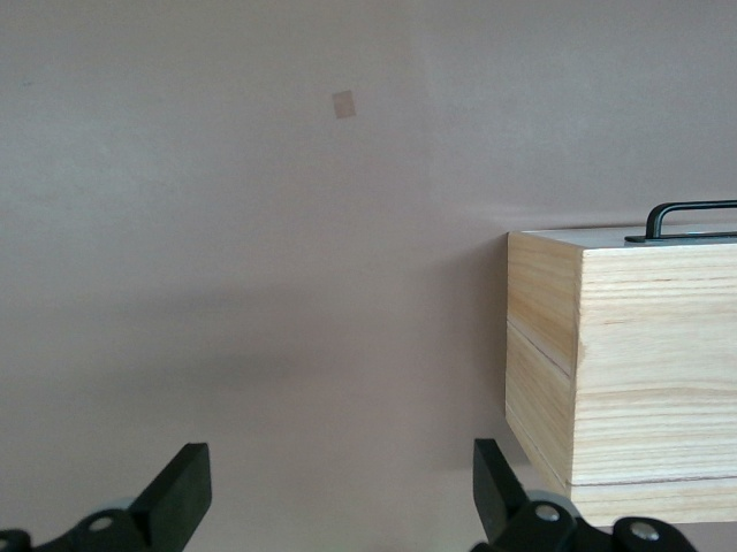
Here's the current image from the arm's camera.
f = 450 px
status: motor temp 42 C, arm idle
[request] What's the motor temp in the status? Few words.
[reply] 42 C
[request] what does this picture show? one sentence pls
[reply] A light wooden box with a black handle against a plain greyish background, seen past two black gripper fingers.
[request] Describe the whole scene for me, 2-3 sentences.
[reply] A pale wooden box with a black handle on top sits at the right, partly cut off by the frame. The rest is a mostly bare, plain greyish surface with soft shadows and one small tan square mark. Two black gripper fingers poke in from the bottom edge.
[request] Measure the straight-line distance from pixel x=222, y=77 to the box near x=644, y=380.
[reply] 536 millimetres
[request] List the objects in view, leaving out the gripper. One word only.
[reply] box
